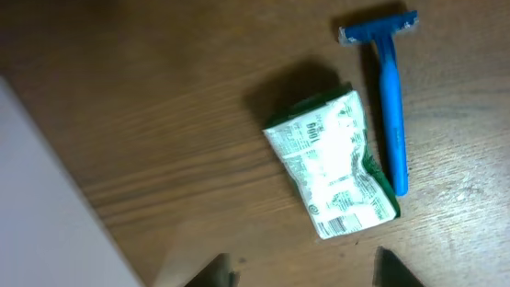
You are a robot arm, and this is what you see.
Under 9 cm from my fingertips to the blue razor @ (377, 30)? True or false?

False.

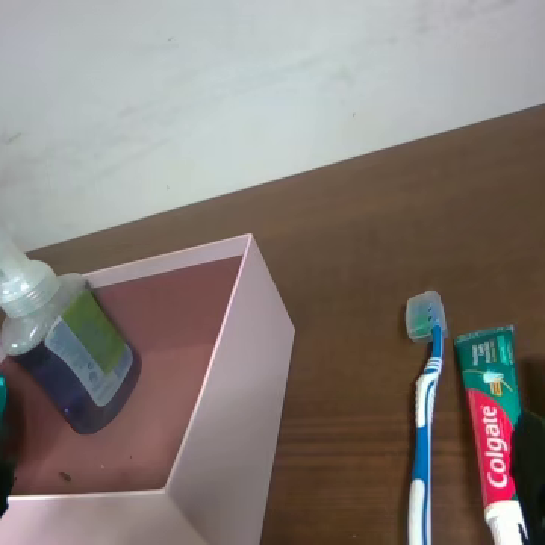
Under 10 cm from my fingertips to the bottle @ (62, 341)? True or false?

False.

